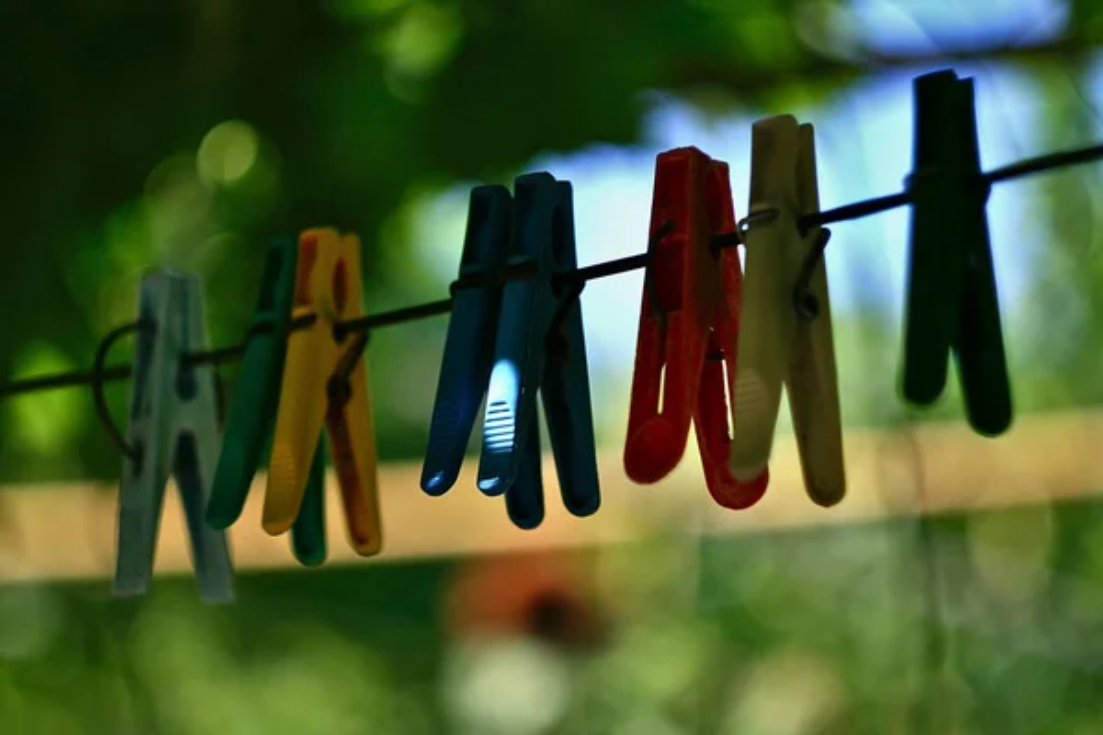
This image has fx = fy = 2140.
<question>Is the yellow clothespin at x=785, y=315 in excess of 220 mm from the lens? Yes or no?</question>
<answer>yes</answer>
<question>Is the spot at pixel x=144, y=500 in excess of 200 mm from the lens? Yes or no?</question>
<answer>yes</answer>
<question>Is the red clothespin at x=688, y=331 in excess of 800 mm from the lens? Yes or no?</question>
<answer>no</answer>
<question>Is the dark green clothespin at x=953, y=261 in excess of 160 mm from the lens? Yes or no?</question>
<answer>yes</answer>
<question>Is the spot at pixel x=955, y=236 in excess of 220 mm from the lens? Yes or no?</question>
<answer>yes</answer>
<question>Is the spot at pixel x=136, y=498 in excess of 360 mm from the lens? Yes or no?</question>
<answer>yes</answer>
